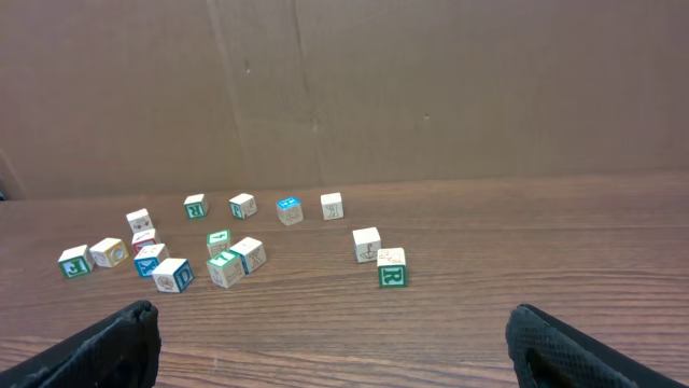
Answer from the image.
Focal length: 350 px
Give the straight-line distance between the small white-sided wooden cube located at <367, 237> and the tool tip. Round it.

I'd put it at 0.33 m.

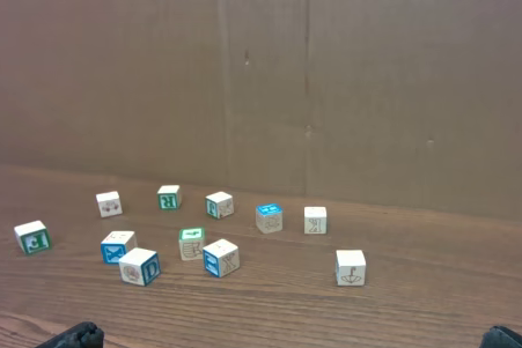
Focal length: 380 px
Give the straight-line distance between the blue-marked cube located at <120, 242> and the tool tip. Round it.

I'd put it at 0.42 m.

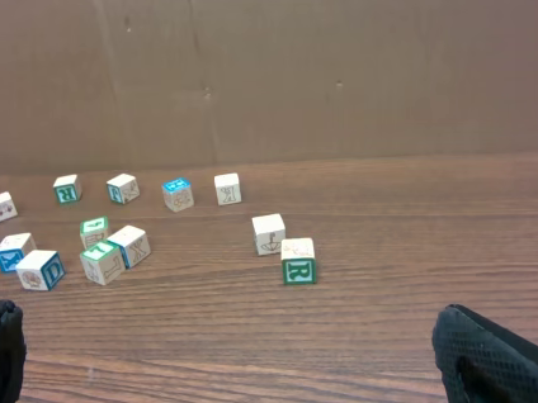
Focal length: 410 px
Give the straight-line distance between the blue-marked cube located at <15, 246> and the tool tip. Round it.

I'd put it at 0.44 m.

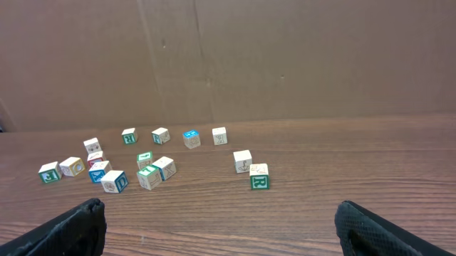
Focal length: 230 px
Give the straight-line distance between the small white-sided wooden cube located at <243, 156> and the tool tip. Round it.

I'd put it at 0.33 m.

